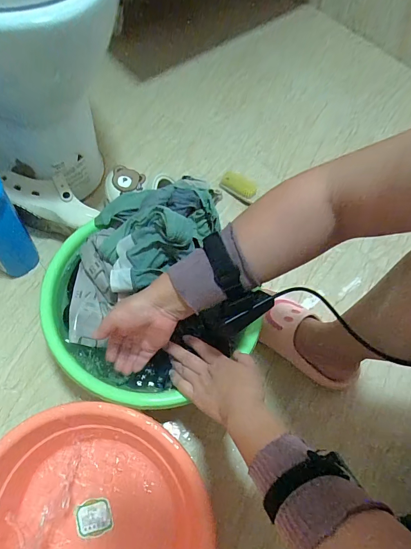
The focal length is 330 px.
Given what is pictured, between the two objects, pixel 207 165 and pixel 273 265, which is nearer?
pixel 273 265

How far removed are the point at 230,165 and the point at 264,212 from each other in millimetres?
540

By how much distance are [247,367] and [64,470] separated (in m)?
0.361

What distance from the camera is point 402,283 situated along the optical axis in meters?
0.372

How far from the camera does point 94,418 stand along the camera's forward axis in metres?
0.449

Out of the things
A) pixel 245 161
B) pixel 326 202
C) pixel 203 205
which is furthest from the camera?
pixel 245 161

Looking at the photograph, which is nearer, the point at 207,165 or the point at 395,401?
the point at 395,401

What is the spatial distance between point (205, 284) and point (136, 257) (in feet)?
0.471

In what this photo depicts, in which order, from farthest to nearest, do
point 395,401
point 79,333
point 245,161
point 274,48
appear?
point 274,48 → point 245,161 → point 395,401 → point 79,333

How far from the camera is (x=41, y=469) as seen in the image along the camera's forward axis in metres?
0.467

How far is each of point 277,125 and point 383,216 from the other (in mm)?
747

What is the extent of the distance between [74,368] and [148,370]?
11.7cm

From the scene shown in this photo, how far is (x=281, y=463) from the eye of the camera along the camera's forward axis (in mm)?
306

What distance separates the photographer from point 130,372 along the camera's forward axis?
1.580ft

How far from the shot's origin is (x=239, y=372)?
0.444 m

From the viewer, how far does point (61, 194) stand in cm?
66.2

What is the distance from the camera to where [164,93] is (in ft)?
3.430

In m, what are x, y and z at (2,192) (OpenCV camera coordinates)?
(-0.367, -0.143, 0.560)

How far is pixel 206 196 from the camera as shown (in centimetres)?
54.9

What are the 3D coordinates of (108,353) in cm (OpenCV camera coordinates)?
(-15.7, 12.7, 48.4)

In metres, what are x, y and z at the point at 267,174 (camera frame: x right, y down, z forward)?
(0.133, -0.229, 0.916)

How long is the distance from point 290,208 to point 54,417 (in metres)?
0.416

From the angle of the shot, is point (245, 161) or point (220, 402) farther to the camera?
point (245, 161)
